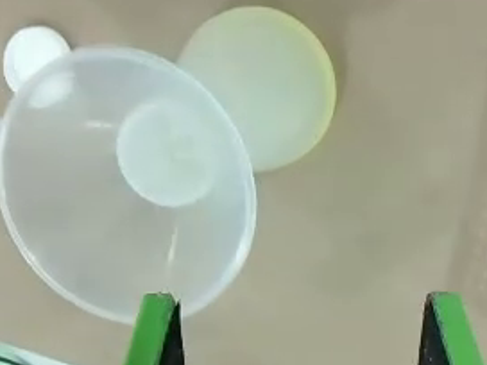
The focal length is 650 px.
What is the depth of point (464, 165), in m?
0.409
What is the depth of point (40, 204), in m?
0.237
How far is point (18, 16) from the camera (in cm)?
44.0
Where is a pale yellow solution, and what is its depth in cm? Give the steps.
Position in the image: (262, 63)
Endpoints: (221, 13), (314, 144)
Size in the image = sqrt((314 - 221)^2 + (144 - 13)^2) = 161 px
Actual size: about 10.1 cm
Distance from the camera = focal length * actual size / size in the image = 650 * 10.1 / 161 = 40.8 cm
